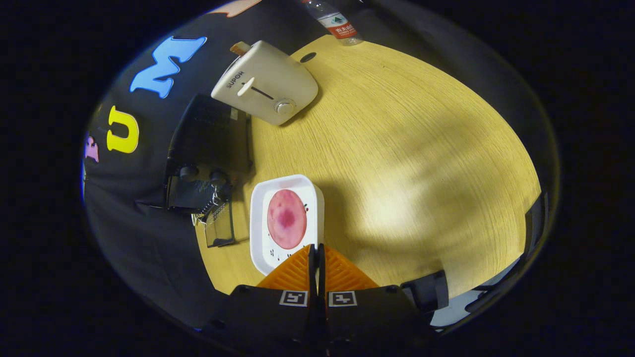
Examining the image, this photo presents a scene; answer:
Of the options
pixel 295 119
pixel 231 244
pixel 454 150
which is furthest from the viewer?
pixel 231 244

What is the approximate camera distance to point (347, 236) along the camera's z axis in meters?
0.21

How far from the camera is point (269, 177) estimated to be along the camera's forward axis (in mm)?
315

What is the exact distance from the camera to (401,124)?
178mm

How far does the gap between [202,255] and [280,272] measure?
0.94 meters

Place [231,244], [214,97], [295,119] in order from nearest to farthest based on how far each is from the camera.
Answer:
[214,97] < [295,119] < [231,244]

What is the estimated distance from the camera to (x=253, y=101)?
0.717 feet

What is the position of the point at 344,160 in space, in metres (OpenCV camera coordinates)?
(0.031, -0.039, 0.223)

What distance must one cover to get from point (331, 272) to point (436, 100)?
0.831ft

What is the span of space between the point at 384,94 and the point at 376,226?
214mm

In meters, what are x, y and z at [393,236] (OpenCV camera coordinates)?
(0.085, 0.071, 0.172)

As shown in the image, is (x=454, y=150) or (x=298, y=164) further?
(x=298, y=164)

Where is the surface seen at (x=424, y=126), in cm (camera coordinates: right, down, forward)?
(12.7, -8.3, 16.0)

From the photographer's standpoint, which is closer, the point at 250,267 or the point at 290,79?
the point at 290,79

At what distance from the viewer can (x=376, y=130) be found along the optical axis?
19.8 centimetres

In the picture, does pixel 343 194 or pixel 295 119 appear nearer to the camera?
pixel 343 194

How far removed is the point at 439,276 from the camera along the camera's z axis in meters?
0.12

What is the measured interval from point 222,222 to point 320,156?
40.0cm

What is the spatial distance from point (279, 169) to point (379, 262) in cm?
24.5

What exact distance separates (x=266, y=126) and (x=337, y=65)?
23.3cm

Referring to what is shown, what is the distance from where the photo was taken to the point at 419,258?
0.484 feet

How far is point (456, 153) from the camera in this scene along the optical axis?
0.447 feet

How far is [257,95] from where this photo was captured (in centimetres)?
20.7
